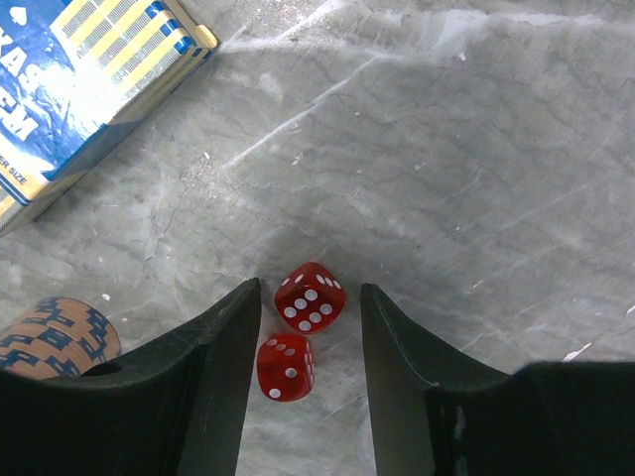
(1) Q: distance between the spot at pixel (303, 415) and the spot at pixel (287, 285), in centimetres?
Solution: 6.5cm
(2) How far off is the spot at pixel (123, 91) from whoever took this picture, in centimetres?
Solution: 11.4cm
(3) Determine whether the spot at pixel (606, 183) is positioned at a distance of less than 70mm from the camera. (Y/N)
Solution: N
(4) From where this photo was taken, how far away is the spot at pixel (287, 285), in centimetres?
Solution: 14.4cm
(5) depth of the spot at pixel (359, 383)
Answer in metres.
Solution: 0.168m
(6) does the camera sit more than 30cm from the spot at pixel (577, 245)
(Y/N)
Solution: N
